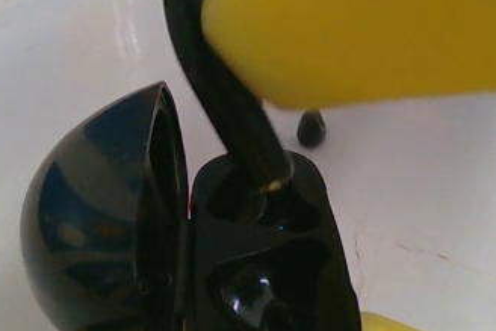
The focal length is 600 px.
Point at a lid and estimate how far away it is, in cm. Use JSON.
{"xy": [105, 210], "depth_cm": 6.9}
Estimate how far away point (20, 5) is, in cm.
41.3
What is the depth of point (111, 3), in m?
0.422
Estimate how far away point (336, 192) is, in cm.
26.8
